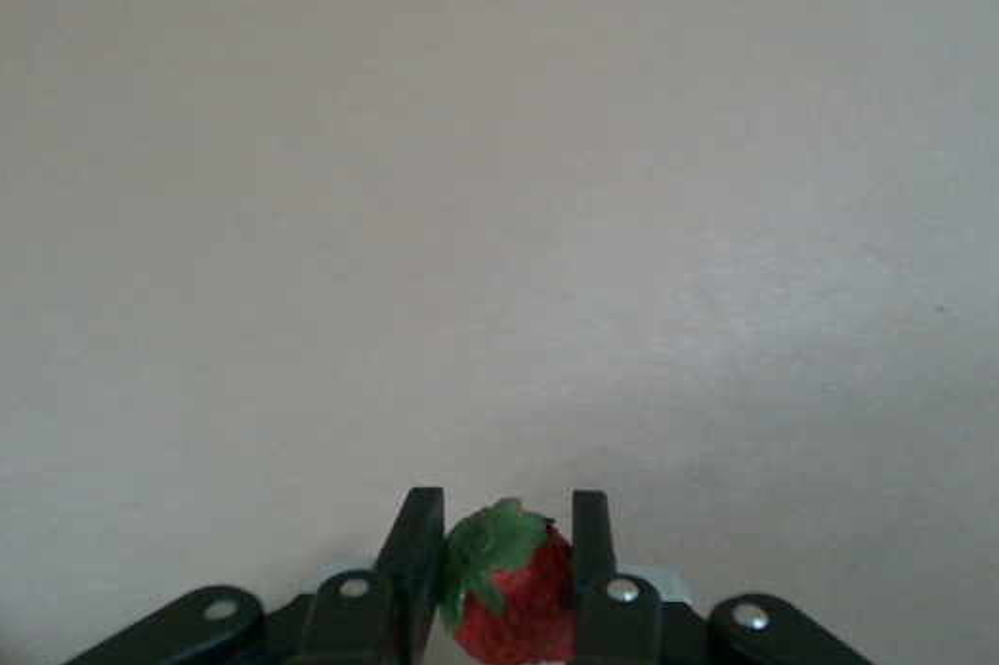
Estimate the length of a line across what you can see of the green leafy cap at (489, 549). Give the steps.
Real span ≈ 2.9 cm
Endpoints: (443, 625), (519, 501)
Span in pixels = sqrt((519 - 443)^2 + (625 - 501)^2) = 145 px
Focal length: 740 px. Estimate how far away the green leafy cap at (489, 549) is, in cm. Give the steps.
Depth = focal length * real span / span in pixels = 740 * 2.9 / 145 = 14.8 cm
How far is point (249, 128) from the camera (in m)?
0.23
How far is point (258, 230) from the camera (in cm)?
22.5
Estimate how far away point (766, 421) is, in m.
0.24
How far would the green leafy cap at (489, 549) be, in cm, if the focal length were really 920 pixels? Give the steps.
Depth = focal length * real span / span in pixels = 920 * 2.9 / 145 = 18.4 cm
